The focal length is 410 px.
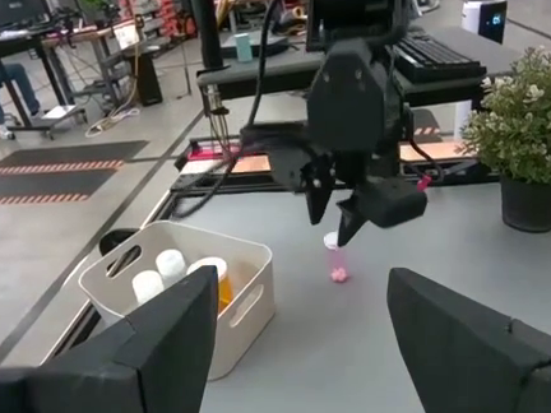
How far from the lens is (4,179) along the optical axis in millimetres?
2959

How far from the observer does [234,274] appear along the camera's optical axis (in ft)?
1.664

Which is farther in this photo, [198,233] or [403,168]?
[403,168]

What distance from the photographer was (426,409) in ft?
0.285

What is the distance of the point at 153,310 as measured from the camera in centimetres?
7.8

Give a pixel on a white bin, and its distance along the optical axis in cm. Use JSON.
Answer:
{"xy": [237, 311], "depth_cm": 40.1}

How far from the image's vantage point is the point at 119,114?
12.720 ft

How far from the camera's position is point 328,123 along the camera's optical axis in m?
0.309

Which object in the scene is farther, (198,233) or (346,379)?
(198,233)

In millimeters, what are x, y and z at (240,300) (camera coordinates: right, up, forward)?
(-34, -91, 399)

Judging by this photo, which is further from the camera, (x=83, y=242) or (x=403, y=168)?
(x=83, y=242)

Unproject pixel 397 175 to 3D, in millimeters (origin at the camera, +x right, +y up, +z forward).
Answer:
(201, 52, 690)

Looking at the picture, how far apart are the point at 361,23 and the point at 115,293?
0.397m

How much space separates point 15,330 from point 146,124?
2.269 meters

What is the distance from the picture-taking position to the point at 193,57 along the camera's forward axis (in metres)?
4.977

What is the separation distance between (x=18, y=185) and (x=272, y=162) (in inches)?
118.85

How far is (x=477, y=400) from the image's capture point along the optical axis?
6.9 cm

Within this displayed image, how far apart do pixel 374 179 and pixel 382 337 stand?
0.166 m
